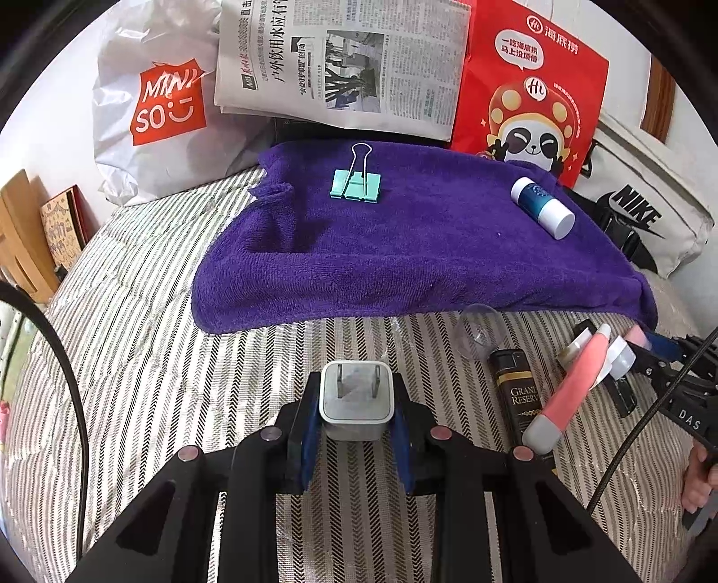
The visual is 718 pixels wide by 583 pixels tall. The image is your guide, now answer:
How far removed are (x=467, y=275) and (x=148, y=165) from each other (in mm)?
318

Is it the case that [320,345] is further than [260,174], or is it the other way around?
[260,174]

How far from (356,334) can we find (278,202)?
9.2 cm

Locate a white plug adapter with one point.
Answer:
[357,397]

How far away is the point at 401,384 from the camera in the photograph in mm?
102

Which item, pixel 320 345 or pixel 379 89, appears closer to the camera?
pixel 320 345

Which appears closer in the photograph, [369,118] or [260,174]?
[369,118]

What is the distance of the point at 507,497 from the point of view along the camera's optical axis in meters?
0.053

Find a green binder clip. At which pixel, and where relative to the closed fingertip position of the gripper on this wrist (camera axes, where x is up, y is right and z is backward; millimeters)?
[357, 184], offset (145, 3, -92)

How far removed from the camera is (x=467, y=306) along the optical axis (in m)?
0.151

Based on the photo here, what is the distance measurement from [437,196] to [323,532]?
0.276 m

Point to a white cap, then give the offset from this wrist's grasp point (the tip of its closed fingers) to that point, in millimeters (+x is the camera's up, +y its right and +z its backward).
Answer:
(547, 211), offset (137, 196, -85)

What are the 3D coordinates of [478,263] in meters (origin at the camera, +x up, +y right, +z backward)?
(0.026, 0.067, -0.136)

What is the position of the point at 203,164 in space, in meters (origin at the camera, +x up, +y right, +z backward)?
(0.160, -0.164, -0.236)

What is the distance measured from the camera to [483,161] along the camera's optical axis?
0.875ft

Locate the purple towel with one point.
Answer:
[404,251]

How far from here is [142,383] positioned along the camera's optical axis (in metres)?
0.116

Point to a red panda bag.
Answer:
(534, 94)

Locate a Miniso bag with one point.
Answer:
(157, 112)

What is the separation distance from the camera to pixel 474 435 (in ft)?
0.369

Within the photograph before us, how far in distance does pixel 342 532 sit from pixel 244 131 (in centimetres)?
34.6

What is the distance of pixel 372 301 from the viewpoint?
142 mm

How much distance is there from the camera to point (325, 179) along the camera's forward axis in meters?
0.245
